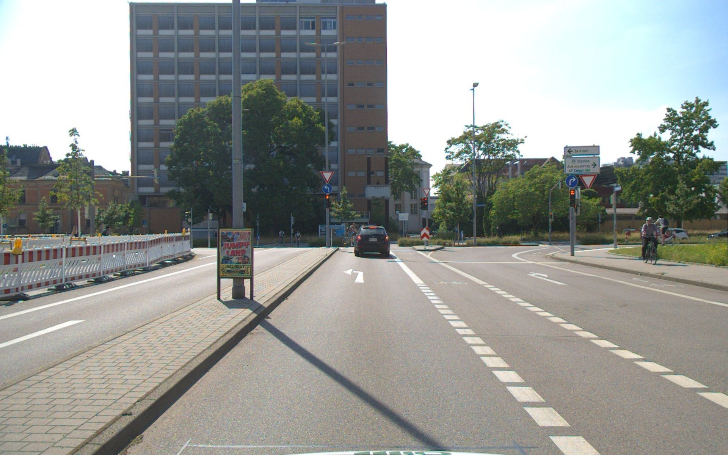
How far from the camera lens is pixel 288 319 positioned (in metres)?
9.91

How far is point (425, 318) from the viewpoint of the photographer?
10301 mm

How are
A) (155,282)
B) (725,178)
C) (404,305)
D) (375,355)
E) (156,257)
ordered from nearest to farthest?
(375,355) < (404,305) < (155,282) < (156,257) < (725,178)

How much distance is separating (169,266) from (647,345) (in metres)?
20.1

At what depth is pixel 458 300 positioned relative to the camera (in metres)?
12.8

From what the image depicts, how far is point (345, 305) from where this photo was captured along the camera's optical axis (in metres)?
11.6

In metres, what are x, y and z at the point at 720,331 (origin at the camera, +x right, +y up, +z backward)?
(5.35, -1.57, -9.33)

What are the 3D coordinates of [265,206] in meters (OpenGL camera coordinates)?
(-12.79, 2.04, -75.41)

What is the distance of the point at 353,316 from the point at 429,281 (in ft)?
23.2

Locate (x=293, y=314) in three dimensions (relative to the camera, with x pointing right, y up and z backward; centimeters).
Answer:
(-130, -147, -1034)

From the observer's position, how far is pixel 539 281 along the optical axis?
56.3ft

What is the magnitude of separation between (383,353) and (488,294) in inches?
276

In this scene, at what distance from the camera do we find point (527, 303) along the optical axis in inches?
492

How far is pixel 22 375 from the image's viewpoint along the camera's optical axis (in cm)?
608

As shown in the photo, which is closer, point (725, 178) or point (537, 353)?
point (537, 353)

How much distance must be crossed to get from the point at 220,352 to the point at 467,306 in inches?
241

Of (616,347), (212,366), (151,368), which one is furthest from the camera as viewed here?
(616,347)

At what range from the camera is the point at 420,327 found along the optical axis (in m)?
9.29

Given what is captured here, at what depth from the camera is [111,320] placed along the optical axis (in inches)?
387

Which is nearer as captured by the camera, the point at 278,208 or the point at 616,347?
the point at 616,347

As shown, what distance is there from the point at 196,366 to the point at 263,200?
69769 millimetres

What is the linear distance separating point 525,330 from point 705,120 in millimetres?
69775

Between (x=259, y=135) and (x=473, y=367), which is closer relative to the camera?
(x=473, y=367)
